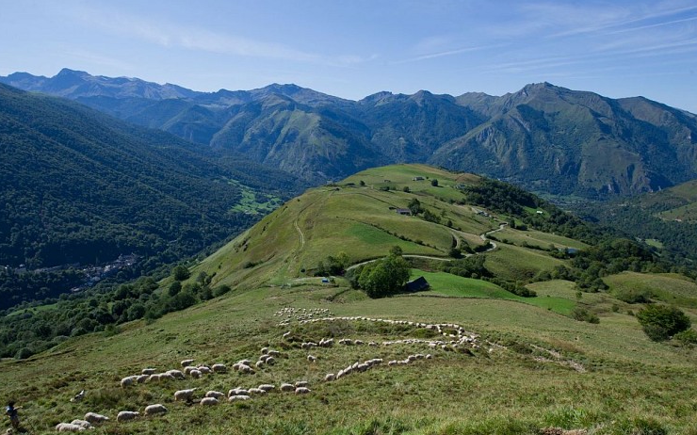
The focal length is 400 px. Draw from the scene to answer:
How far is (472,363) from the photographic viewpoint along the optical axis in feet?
91.5

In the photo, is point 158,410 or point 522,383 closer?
point 158,410

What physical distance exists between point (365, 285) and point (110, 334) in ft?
143

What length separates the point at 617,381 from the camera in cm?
2267

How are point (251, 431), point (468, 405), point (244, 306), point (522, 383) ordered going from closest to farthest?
point (251, 431)
point (468, 405)
point (522, 383)
point (244, 306)

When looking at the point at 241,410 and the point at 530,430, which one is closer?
the point at 530,430

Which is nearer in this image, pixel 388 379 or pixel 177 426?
pixel 177 426

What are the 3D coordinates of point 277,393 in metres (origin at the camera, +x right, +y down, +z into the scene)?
(-3.79, 9.40, 21.12)

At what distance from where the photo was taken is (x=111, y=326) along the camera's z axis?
76459 millimetres

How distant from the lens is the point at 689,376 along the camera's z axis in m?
26.3

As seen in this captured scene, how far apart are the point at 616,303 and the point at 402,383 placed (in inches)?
2997

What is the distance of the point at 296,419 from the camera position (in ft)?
54.5

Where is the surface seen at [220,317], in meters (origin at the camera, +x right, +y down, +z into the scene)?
(-17.27, 13.72, 53.69)

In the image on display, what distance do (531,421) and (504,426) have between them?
1256mm

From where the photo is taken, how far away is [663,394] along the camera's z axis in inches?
761

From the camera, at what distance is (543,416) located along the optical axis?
1282 cm

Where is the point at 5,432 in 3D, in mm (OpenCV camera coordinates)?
(-14554, 9172, 16696)

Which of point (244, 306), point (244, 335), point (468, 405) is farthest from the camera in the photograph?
point (244, 306)

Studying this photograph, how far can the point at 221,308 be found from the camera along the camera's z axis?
6278 centimetres

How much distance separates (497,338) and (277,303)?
113ft

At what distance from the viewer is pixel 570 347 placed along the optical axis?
33826 millimetres

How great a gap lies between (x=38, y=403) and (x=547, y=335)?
39.8 meters

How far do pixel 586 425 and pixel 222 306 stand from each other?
60.3 m
